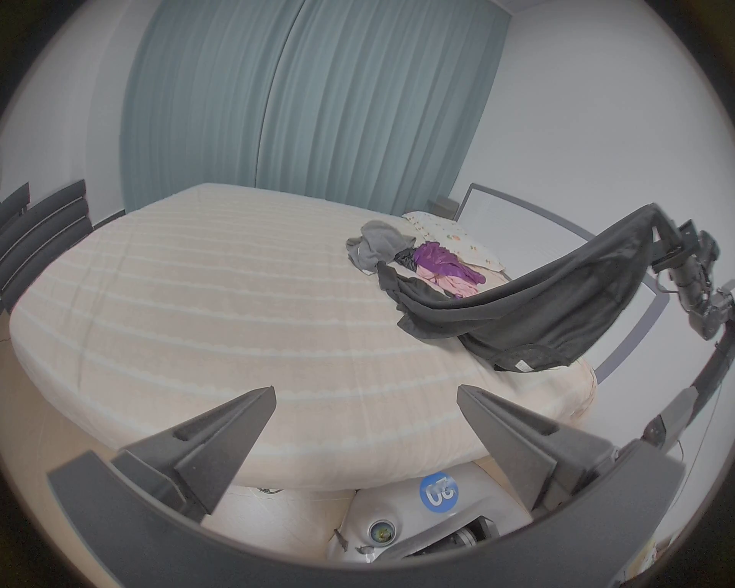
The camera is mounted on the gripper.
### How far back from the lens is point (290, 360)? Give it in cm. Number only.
30.7

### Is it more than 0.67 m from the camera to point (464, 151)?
yes

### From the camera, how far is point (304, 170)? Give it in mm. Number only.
1393

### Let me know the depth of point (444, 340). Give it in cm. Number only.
45.2

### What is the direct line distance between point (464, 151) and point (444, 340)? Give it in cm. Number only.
183.7

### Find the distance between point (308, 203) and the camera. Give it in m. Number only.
1.112

